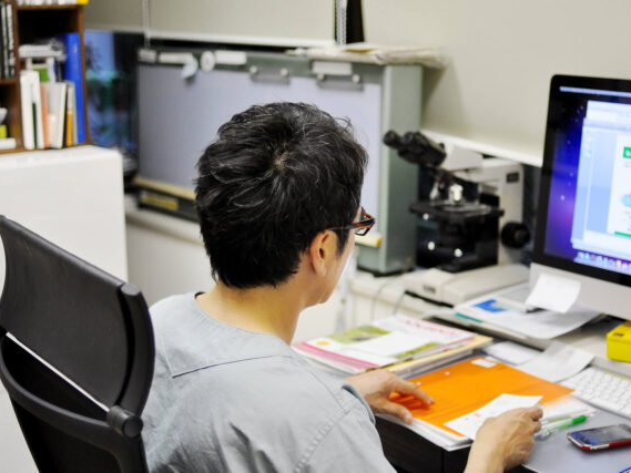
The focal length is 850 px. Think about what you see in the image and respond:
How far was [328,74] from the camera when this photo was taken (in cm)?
243

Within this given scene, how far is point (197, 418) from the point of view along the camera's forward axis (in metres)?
1.07

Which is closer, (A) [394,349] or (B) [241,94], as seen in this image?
(A) [394,349]

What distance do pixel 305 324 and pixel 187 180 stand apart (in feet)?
2.83

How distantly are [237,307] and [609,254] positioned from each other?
934 mm

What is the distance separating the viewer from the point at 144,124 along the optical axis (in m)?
3.38

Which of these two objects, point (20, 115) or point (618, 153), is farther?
point (20, 115)

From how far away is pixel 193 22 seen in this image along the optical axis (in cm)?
316

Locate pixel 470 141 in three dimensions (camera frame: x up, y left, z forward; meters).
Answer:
(0.27, -0.45, 2.43)

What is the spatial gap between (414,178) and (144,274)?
1476 mm

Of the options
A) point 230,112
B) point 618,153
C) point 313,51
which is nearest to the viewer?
point 618,153

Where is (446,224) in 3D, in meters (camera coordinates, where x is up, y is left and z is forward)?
(0.03, -0.33, 2.14)

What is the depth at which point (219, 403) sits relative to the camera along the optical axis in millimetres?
1070

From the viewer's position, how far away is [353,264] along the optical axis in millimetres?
2436

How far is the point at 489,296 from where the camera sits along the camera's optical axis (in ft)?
6.80

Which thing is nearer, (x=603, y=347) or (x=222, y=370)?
(x=222, y=370)

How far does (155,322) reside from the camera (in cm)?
120

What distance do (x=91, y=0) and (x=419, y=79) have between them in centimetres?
193

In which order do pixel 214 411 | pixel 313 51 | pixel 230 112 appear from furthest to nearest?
pixel 230 112
pixel 313 51
pixel 214 411

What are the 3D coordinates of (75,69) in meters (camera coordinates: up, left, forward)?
(0.56, 0.80, 2.84)

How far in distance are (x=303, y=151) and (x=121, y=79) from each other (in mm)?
2555

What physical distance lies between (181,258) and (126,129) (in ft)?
2.34

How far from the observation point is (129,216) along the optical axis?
3444mm
